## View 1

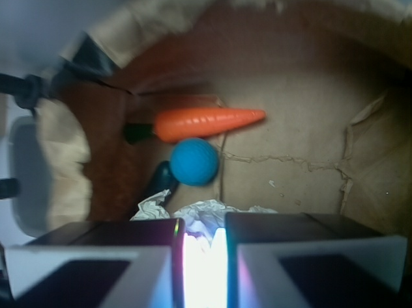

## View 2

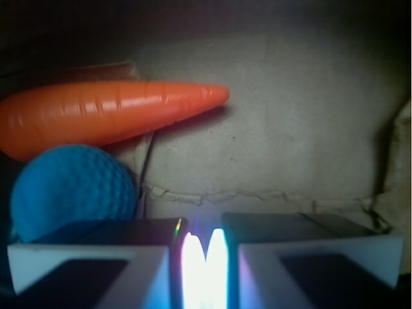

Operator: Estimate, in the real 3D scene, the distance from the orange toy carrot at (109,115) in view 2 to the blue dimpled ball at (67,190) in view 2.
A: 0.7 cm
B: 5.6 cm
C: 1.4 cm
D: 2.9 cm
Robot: D
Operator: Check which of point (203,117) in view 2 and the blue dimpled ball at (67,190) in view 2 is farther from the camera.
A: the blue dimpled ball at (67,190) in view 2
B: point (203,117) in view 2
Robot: B
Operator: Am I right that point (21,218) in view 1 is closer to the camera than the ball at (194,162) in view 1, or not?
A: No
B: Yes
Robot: A
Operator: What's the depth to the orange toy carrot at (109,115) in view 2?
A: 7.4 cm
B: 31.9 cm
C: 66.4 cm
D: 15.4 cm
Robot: A
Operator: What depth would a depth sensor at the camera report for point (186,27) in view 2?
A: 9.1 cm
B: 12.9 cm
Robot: A
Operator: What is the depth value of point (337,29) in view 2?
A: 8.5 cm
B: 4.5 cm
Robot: A
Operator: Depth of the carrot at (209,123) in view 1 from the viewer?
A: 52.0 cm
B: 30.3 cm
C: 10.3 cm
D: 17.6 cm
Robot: D
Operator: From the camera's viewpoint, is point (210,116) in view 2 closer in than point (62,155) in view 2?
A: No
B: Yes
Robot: A
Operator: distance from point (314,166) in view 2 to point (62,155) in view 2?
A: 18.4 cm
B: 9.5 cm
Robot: B
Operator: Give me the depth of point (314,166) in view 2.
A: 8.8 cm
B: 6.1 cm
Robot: A
